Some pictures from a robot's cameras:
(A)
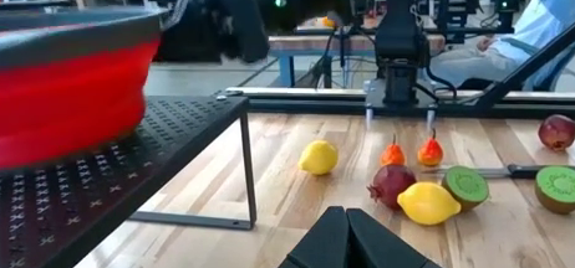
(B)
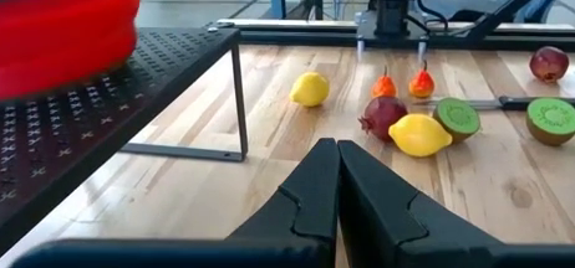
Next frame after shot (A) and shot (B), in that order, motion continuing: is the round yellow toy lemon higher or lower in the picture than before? Higher.
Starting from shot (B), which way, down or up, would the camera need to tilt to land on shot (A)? Up.
